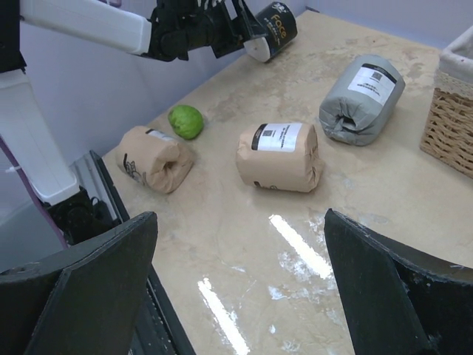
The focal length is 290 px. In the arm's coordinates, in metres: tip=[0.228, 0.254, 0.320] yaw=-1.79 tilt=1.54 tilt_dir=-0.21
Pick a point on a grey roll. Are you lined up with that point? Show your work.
Grey roll: at (357, 107)
Where the gripper would land if it went straight down: (313, 332)
Error right in the image ≈ 0.121 m
Error up in the image ≈ 0.286 m
Image right, in the arm's axes = (cos(yaw), sin(yaw)) = (cos(-1.79), sin(-1.79)) = (-0.217, -0.976)
Image up, in the arm's axes = (-sin(yaw), cos(yaw)) = (0.976, -0.217)
Move = error right × image right + error up × image up = 0.121 × (-0.217, -0.976) + 0.286 × (0.976, -0.217) = (0.253, -0.180) m
Target = tip + move = (0.228, 0.254) + (0.253, -0.180) = (0.481, 0.074) m
Distance to move = √(0.253² + (-0.180)²) = 0.310 m
Lined up (within 0.02 m)? 0.310 ≥ 0.02, so no
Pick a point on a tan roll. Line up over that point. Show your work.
Tan roll: at (158, 160)
Where the gripper would land if it went straight down: (313, 332)
Error right in the image ≈ -0.227 m
Error up in the image ≈ 0.277 m
Image right, in the arm's axes = (cos(yaw), sin(yaw)) = (cos(-1.79), sin(-1.79)) = (-0.217, -0.976)
Image up, in the arm's axes = (-sin(yaw), cos(yaw)) = (0.976, -0.217)
Move = error right × image right + error up × image up = -0.227 × (-0.217, -0.976) + 0.277 × (0.976, -0.217) = (0.320, 0.161) m
Target = tip + move = (0.228, 0.254) + (0.320, 0.161) = (0.548, 0.415) m
Distance to move = √(0.320² + 0.161²) = 0.358 m
Lined up before moving (within 0.02 m)? 0.358 ≥ 0.02, so no
